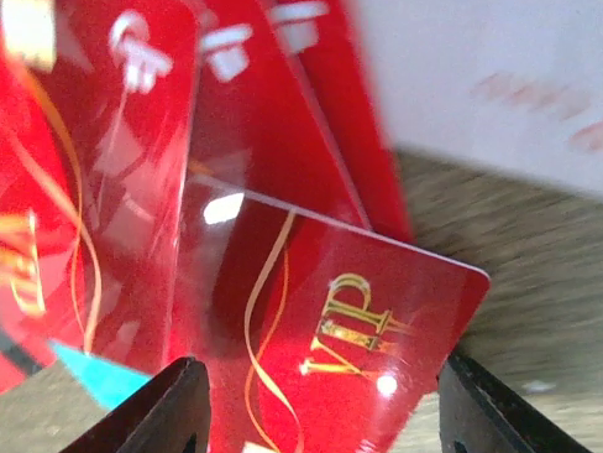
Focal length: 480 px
1. Along the viewing direction, how far away is the red card seen at 333,374? (in cm) Round it.
9
2. What is the distance between the camera and the surface at 62,37? (in cm) Round it.
7
3. Next, the distance between the red card seen at 333,374 and the surface at 459,265. (in cm) Round it.
3
4. is the surface at 320,105 further away than 20 centimeters from cam
Answer yes or no.
No
5. How far is the surface at 268,274 from where the picture was taken? (in cm) Round it.
8
6. Determine whether the surface at 308,313 is located at a distance greater than 4.5 centimeters from the camera. Answer yes or no.
Yes
7. What is the depth value of the surface at 125,281? (in cm) Round it.
9
